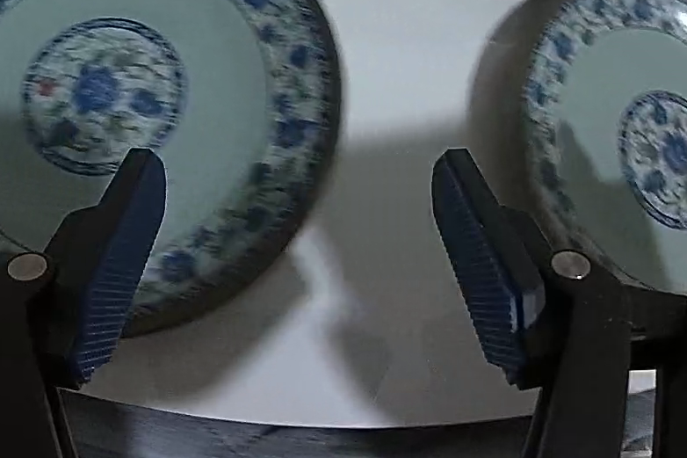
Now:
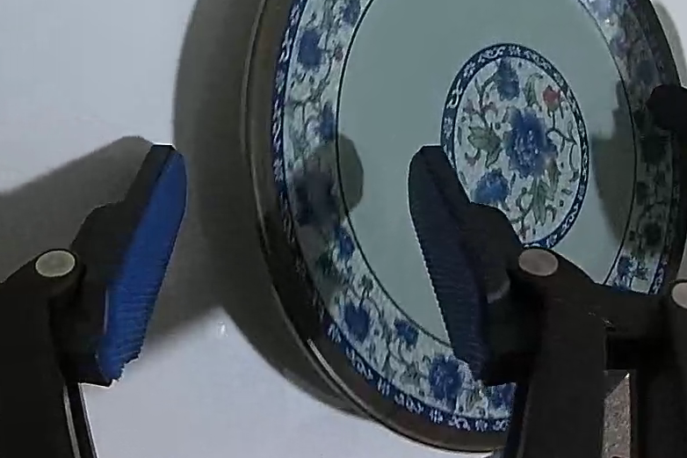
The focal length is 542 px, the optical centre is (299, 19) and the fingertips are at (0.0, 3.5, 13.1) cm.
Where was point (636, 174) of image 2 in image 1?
out of view
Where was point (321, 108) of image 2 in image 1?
[548, 128]
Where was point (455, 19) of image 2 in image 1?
[621, 76]
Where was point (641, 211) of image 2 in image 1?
out of view
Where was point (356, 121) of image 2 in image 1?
[567, 137]
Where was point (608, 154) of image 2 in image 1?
out of view
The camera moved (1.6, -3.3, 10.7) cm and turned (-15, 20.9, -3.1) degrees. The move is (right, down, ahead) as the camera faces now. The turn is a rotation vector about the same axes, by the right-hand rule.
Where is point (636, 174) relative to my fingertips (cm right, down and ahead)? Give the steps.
Match in image 1: out of view, so can't triangulate
Depth by eye ≈ 18.4 cm
Right of the camera ≈ 13.8 cm
Down from the camera ≈ 6.3 cm
From the fingertips = (right, down, depth) − fingertips = (13.8, 6.3, 18.4) − (0.0, 3.5, 13.1) = (13.8, 2.8, 5.3) cm
Between the fingers? no
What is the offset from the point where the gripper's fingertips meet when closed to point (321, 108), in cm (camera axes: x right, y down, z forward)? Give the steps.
Match in image 1: (548, 128)
Lens distortion: too large to triangulate
Depth by eye ≈ 13.6 cm
Right of the camera = (x − centre x) × depth ÷ focal length = (321 − 299) × 13.6 ÷ 542 = 0.6 cm
Down from the camera = (y − centre y) × depth ÷ focal length = (108 − 19) × 13.6 ÷ 542 = 2.2 cm
From the fingertips = (right, down, depth) − fingertips = (0.6, 2.2, 13.6) − (0.0, 3.5, 13.1) = (0.6, -1.3, 0.5) cm
Between the fingers? maybe
